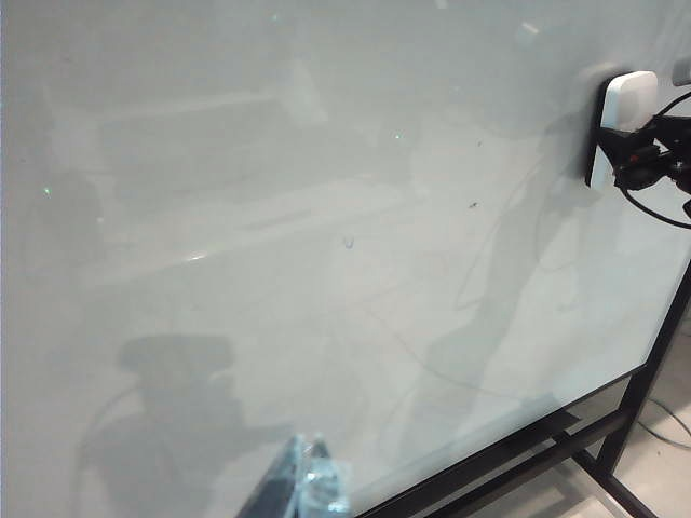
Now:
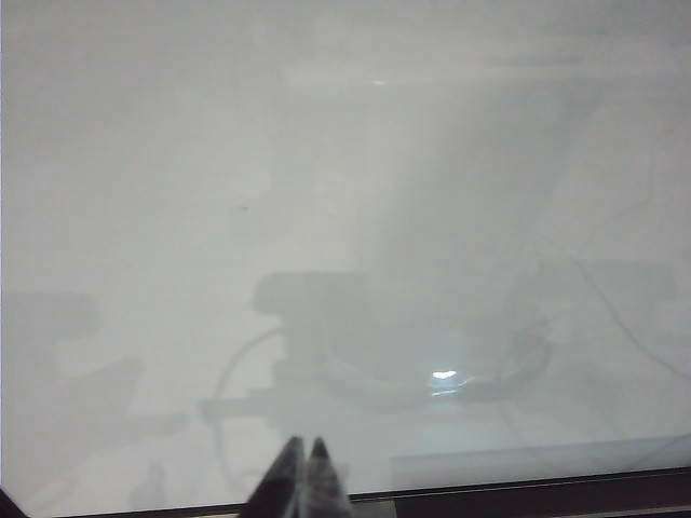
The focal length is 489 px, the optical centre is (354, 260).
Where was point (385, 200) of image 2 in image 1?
[173, 415]
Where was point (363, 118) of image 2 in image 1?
[146, 383]
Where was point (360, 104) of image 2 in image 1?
[142, 378]
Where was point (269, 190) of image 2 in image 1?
[97, 436]
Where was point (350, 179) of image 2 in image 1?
[147, 413]
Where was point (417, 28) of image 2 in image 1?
[163, 339]
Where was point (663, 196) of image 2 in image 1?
[328, 360]
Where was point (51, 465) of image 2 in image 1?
out of view
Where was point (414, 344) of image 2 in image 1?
[218, 485]
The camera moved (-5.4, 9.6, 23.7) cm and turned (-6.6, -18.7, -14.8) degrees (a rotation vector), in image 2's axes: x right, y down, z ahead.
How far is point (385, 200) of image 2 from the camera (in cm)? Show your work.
In image 1: (173, 415)
Lens distortion: small
Without the rotation = (173, 415) rotated by (6.6, 18.7, 14.8) degrees = (318, 320)
Shift in y = 320 − 200 = 120 px
Pixels from centre = 320 − 260 = 60 px
Depth = (focal length × move down − pixels from centre × move ahead) / shift = (489 × 9.6 − 60 × 23.7) / 120 = (4694.4 − 1422) / 120 = 3272.4 / 120 = 27.3 cm
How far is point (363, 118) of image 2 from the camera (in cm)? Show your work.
In image 1: (146, 383)
Lens distortion: small
Without the rotation = (146, 383) rotated by (6.6, 18.7, 14.8) degrees = (303, 285)
Shift in y = 285 − 118 = 167 px
Pixels from centre = 285 − 260 = 25 px
Depth = (focal length × move down − pixels from centre × move ahead) / shift = (489 × 9.6 − 25 × 23.7) / 167 = (4694.4 − 592.5) / 167 = 4101.9 / 167 = 24.6 cm
